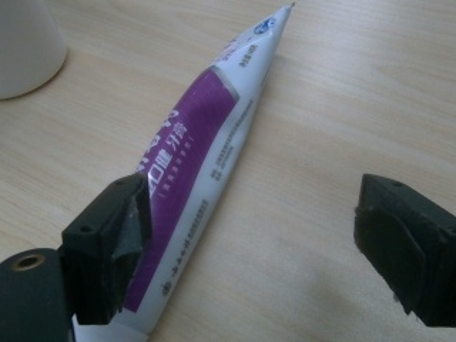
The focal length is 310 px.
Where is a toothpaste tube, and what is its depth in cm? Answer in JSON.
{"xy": [190, 157], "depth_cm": 12.7}
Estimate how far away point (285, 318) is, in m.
0.12
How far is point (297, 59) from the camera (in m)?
0.19
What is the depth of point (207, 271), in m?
0.13
